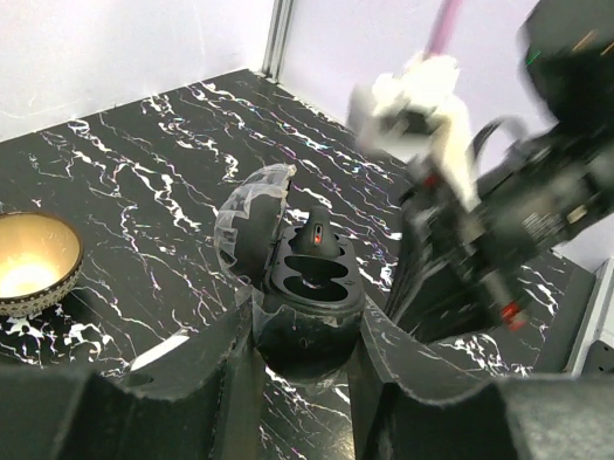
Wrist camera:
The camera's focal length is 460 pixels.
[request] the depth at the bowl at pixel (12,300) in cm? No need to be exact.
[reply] About 39 centimetres.
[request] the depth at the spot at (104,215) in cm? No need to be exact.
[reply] About 56 centimetres.
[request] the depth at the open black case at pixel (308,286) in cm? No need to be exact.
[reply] About 10 centimetres.
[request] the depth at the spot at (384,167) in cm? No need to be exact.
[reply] About 78 centimetres.
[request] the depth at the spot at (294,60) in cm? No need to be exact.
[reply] About 93 centimetres.
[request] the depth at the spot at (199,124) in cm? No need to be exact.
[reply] About 74 centimetres.
